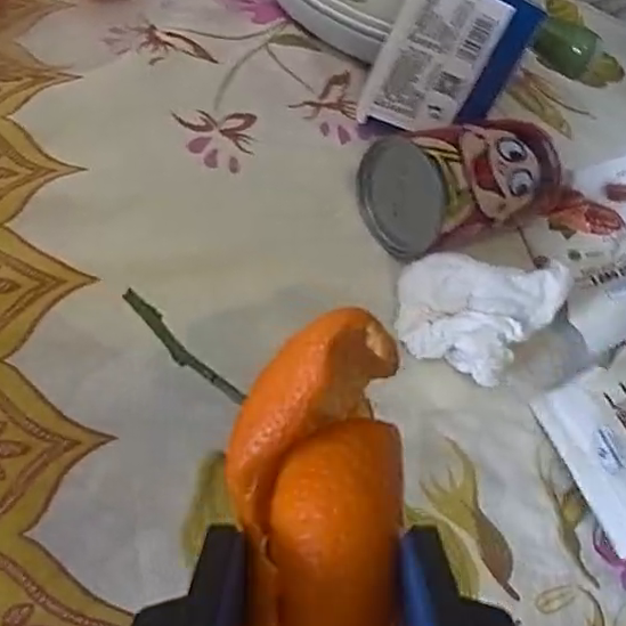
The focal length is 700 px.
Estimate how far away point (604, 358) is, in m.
0.289
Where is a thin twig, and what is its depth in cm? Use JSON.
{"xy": [145, 311], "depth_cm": 24.3}
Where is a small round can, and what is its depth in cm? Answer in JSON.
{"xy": [462, 183], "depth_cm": 26.4}
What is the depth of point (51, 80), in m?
0.279
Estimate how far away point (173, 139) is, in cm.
28.5
